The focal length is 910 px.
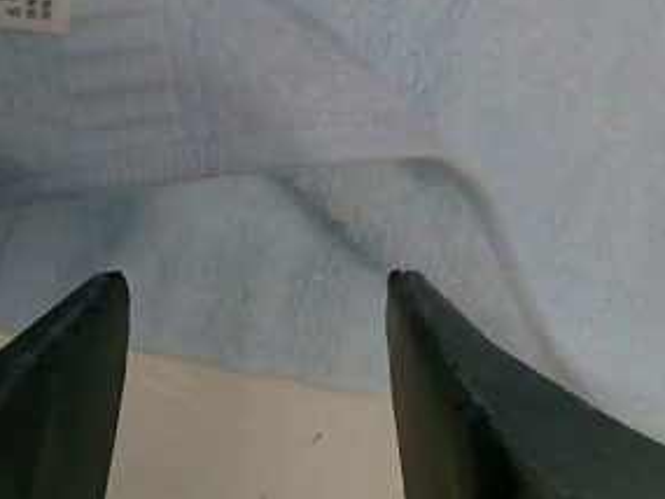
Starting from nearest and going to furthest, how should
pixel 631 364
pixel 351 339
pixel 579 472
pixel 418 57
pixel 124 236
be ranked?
pixel 579 472
pixel 124 236
pixel 418 57
pixel 351 339
pixel 631 364

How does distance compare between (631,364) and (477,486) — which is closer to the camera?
(477,486)

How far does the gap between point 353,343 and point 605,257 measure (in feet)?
0.295

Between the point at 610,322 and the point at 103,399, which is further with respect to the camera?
the point at 610,322

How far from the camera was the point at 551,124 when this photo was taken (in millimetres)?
249

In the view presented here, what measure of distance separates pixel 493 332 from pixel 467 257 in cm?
2.8

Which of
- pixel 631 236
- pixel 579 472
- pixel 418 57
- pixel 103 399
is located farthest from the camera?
pixel 631 236

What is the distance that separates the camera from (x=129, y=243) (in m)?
0.196

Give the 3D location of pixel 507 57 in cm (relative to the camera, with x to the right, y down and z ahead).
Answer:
(4.5, -5.0, 23.2)

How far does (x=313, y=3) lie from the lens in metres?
0.198

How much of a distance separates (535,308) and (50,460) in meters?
0.189

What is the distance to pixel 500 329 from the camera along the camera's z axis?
0.264m

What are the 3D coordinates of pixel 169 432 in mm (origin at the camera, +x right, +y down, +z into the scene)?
(-39, 43, 221)

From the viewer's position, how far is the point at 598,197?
0.269 m

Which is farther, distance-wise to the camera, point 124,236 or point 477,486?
point 124,236

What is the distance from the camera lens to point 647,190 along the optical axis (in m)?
0.279

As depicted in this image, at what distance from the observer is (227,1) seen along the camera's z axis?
179mm

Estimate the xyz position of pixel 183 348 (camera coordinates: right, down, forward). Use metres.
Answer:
(-0.035, 0.023, 0.214)

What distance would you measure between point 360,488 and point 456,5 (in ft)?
0.442

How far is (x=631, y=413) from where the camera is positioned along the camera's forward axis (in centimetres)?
31.5

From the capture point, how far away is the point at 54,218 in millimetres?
185

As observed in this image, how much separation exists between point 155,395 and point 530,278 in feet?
0.370

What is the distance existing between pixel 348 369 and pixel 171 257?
0.208 ft
